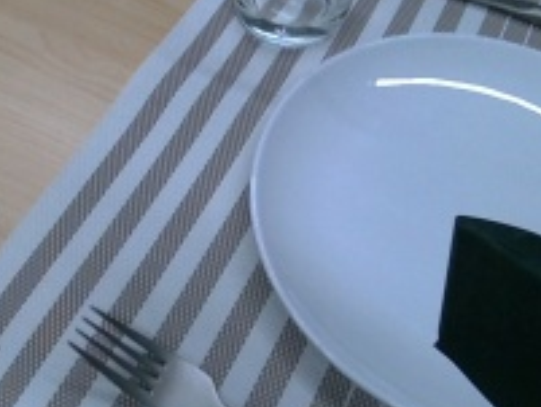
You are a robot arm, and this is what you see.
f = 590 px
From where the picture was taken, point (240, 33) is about 33.2 centimeters away.
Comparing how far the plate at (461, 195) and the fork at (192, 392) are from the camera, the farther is the plate.
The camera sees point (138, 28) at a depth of 32.7 centimeters.
